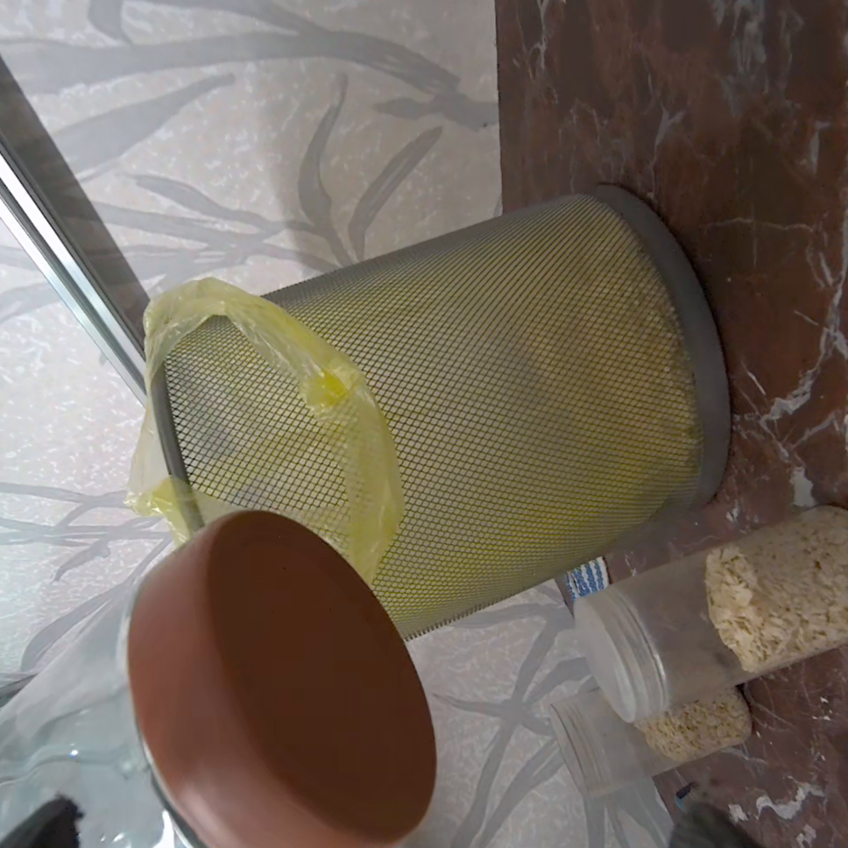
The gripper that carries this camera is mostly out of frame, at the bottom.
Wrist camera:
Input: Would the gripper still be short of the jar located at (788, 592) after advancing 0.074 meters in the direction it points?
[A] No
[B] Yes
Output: [B] Yes
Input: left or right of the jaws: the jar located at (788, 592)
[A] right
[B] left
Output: [A] right
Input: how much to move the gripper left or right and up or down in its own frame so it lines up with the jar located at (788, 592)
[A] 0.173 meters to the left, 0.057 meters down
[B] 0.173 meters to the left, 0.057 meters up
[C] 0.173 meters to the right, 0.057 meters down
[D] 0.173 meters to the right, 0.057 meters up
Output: [C] 0.173 meters to the right, 0.057 meters down
